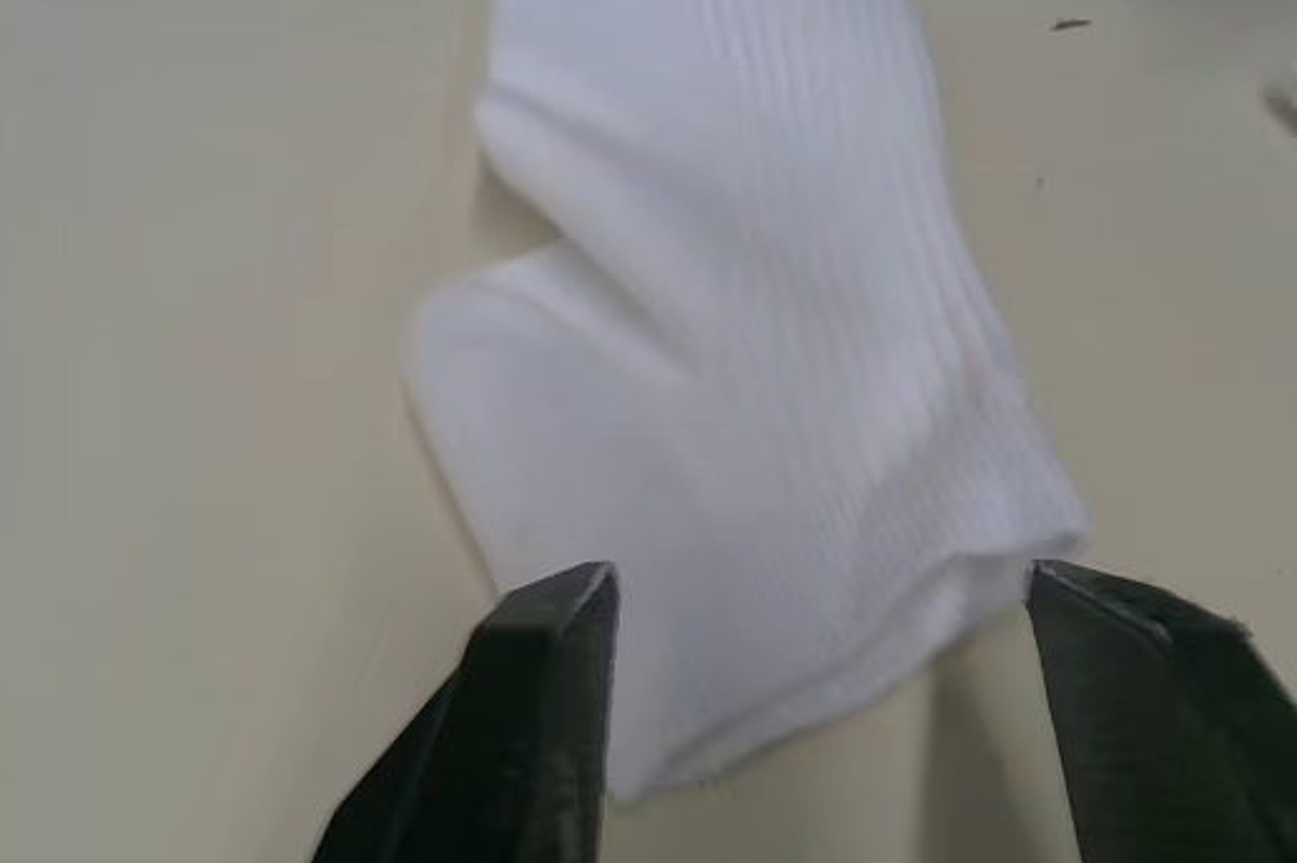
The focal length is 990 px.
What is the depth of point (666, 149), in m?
0.127
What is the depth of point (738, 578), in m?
0.107
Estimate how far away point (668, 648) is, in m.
0.104
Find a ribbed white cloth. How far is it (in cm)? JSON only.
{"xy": [743, 392], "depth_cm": 11.4}
